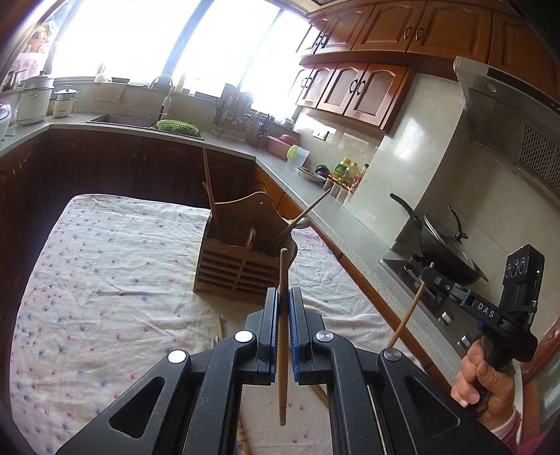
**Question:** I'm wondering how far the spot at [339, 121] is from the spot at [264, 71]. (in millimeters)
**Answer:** Just about 741mm.

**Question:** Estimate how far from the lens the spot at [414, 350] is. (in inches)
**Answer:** I'd say 17.7in.

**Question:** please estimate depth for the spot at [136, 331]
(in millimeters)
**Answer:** 257mm from the camera.

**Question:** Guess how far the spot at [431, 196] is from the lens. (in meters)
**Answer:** Close to 0.836m.

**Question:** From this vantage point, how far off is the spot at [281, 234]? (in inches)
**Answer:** Depth: 16.5in.

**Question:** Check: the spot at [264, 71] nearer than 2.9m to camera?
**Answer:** Yep

